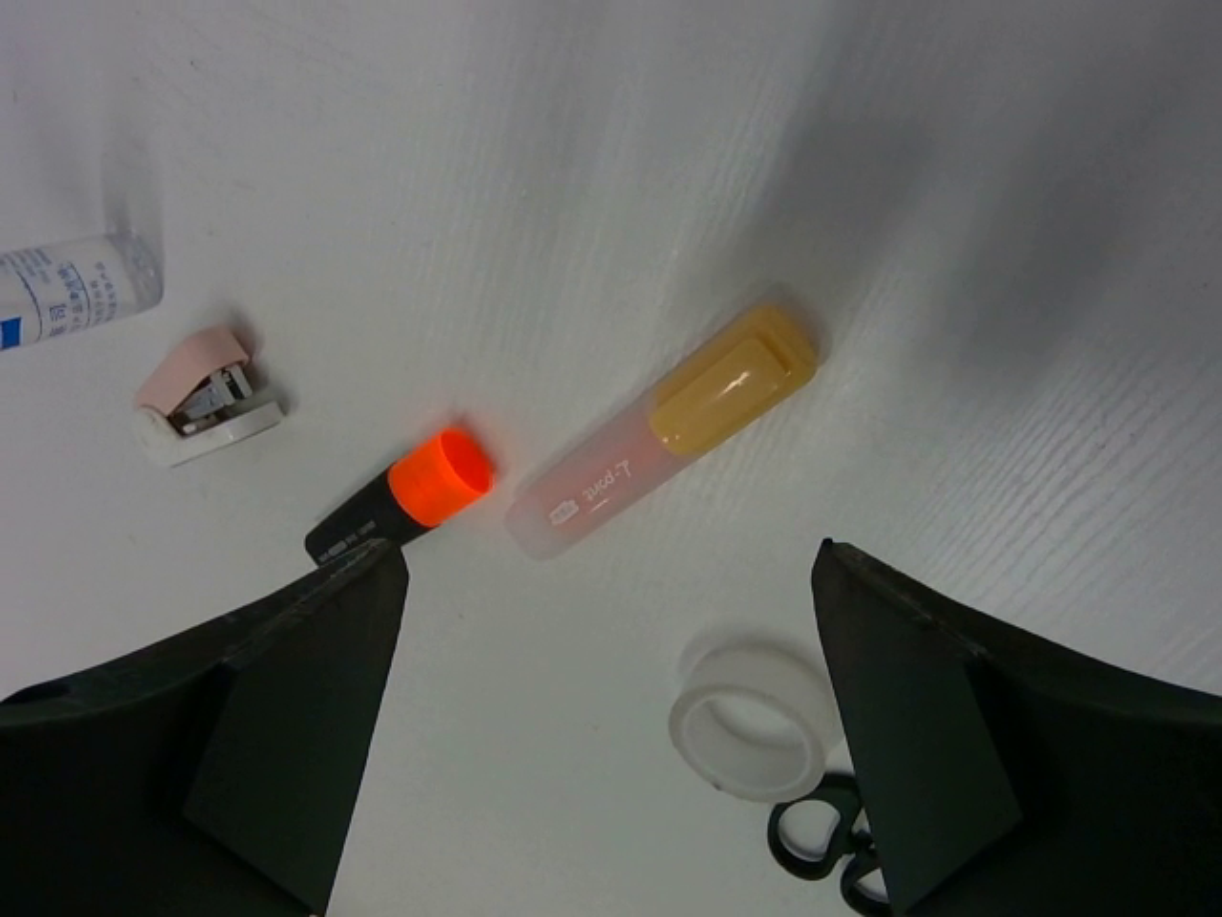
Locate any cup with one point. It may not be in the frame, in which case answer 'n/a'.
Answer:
n/a
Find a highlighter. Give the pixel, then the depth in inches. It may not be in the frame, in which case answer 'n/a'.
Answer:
(650, 440), 8 inches
